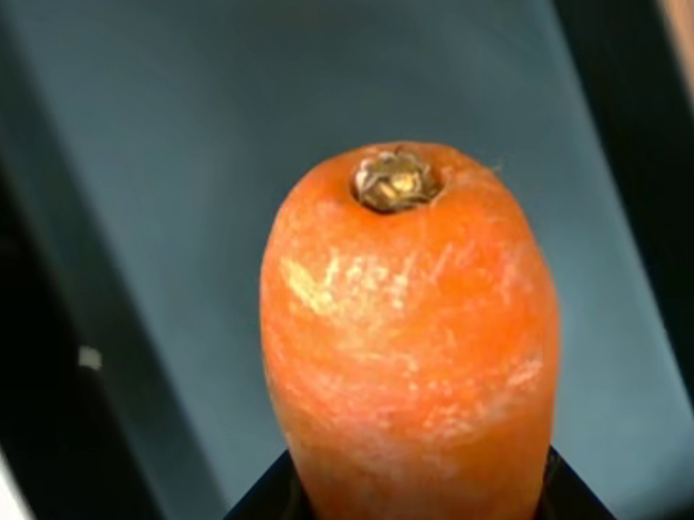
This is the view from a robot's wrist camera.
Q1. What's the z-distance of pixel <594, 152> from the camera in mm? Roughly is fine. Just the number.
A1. 184

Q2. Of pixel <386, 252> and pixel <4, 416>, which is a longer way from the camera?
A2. pixel <4, 416>

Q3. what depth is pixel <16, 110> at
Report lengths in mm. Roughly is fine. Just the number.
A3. 184

